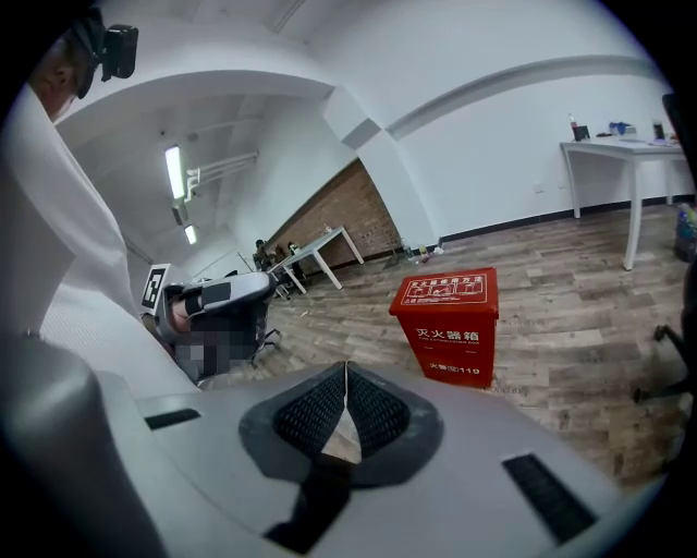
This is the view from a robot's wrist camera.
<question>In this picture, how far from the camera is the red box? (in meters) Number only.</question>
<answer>0.46</answer>
